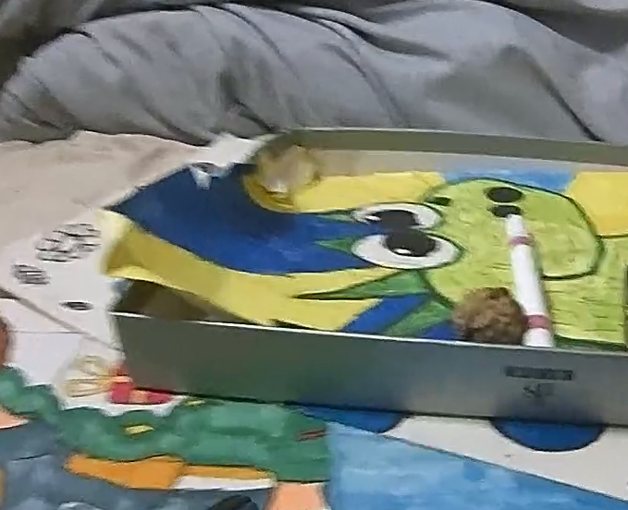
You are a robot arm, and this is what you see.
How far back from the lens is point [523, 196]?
Roughly 42.6 cm.

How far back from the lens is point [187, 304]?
Roughly 26.9 cm.

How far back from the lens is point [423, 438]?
Roughly 23.9 cm.

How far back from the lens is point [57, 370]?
Roughly 29.5 cm.

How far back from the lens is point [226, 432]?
Roughly 25.3 cm.

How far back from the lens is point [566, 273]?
Roughly 33.7 cm.

